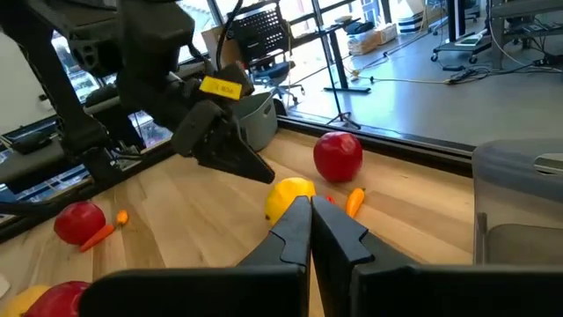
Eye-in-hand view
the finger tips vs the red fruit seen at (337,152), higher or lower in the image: Lower
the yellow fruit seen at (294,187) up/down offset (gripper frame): 91 mm down
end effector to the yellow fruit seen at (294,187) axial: 200 mm
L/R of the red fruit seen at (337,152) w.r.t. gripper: Right
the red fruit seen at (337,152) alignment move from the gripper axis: 53 mm right, then 66 mm down
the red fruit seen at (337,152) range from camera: 365 mm
